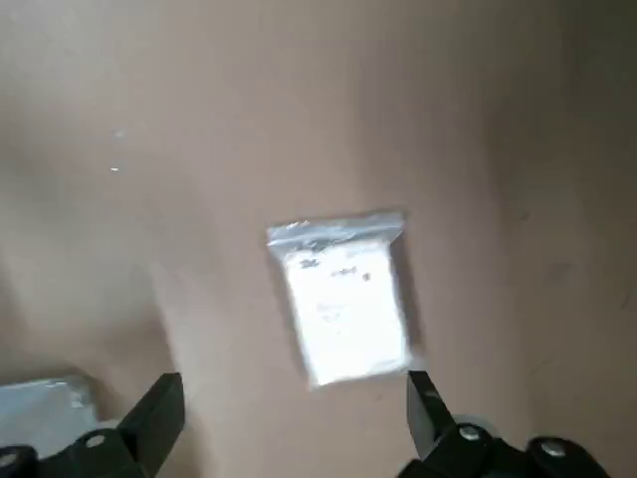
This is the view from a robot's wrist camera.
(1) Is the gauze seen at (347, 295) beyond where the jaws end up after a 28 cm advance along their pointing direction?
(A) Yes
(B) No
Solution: B
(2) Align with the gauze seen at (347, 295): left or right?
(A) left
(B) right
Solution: B
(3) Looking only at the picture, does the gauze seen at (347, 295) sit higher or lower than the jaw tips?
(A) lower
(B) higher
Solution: B
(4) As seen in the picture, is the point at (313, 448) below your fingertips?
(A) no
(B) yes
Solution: B
